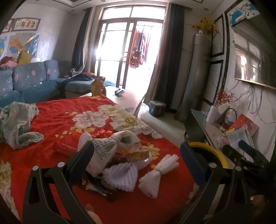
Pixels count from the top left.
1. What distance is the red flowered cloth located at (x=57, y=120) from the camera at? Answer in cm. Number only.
36
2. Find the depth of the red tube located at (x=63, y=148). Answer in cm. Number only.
22
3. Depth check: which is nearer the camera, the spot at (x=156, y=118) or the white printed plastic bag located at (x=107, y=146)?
white printed plastic bag located at (x=107, y=146)
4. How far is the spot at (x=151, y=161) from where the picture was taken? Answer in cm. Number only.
28
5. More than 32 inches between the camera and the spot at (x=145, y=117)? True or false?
True
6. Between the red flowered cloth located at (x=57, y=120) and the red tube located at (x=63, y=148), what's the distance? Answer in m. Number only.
0.21
